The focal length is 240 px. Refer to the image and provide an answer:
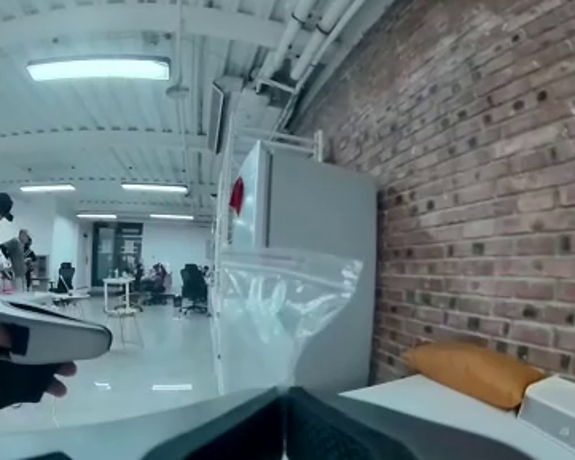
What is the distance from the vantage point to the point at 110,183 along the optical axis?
162.14 inches

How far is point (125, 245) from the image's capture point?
13.280 feet

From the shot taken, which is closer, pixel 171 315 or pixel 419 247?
pixel 419 247

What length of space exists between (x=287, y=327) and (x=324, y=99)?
204.2 cm

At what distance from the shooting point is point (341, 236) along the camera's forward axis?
94.1 cm

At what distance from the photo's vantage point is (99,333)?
0.485ft

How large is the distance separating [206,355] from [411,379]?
102.08 inches

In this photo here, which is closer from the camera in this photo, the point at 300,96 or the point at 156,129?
the point at 300,96

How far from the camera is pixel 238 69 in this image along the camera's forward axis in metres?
2.125

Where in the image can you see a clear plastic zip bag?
[274,311]

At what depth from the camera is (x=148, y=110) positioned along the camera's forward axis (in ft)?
8.685

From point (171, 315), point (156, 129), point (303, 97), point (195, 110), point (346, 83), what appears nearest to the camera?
point (346, 83)

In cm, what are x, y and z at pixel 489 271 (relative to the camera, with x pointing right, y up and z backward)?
(60.4, -10.2, -58.6)

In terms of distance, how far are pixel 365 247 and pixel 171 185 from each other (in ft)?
12.972

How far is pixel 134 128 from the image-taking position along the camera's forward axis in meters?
2.942

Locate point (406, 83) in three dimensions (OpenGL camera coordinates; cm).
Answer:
(53.7, 69.1, -99.0)

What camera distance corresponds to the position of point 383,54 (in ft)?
3.805

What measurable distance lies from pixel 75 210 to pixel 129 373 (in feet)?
12.228
